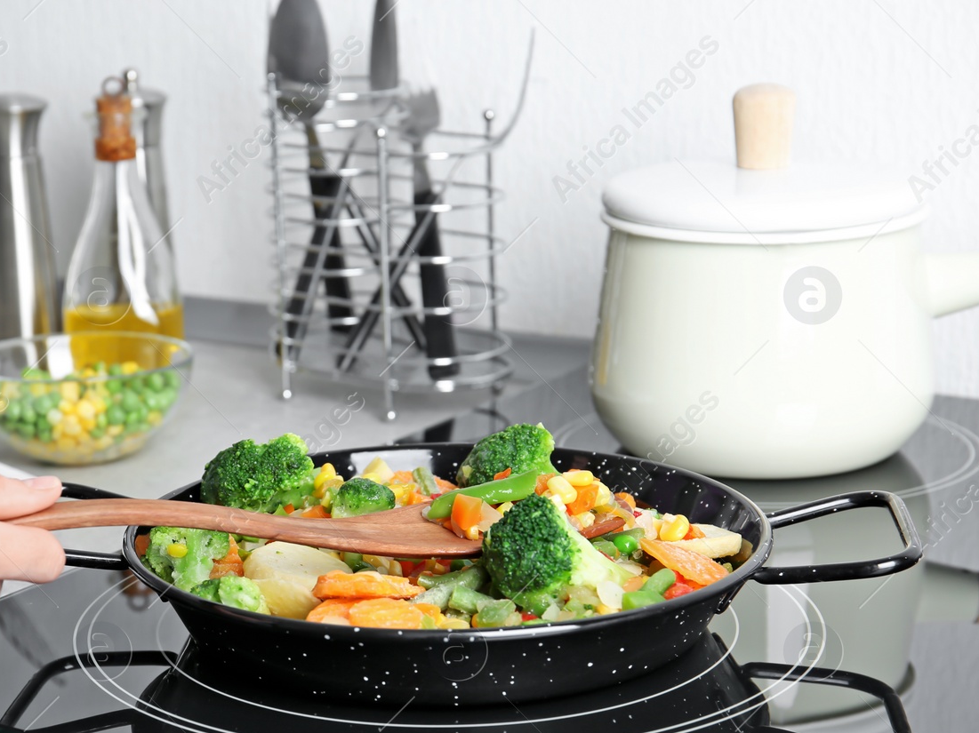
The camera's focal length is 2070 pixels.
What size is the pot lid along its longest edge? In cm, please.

13.8

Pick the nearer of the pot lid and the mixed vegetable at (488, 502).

mixed vegetable

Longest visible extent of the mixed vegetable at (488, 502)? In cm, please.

23.4

